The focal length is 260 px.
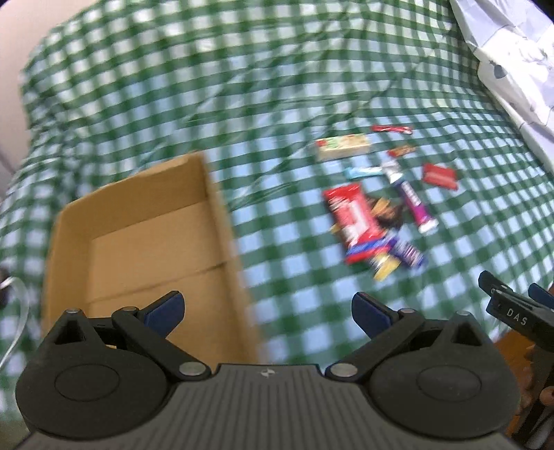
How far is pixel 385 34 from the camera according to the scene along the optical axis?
45.6cm

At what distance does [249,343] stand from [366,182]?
14.23 inches

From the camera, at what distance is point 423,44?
473mm

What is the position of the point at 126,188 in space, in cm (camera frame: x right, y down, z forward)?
(-22.6, -6.7, 35.8)

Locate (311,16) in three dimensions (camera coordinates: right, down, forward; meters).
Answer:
(0.094, -0.481, 0.422)

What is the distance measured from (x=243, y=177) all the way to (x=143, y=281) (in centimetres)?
26.4

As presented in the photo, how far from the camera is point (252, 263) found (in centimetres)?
39.3

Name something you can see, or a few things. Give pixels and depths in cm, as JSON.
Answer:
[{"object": "purple bar", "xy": [414, 203], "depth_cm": 39.9}, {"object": "open cardboard box", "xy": [145, 239], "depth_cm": 40.4}, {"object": "small red pack", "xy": [440, 177], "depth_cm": 42.2}, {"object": "big red pack", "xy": [353, 215], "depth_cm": 38.2}, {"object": "beige box", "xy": [343, 147], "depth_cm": 46.3}]

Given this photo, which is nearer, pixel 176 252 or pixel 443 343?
pixel 443 343

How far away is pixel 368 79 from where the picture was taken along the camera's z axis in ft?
1.66

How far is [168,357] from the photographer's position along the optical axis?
0.206 ft

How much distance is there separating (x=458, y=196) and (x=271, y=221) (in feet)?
1.21

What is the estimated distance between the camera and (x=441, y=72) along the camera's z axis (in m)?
0.53

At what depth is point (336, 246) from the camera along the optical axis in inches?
15.30

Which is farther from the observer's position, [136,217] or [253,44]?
[253,44]

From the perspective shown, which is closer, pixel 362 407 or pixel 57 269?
pixel 362 407

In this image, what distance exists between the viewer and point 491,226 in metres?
0.35

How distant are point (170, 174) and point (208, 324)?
22.6 centimetres
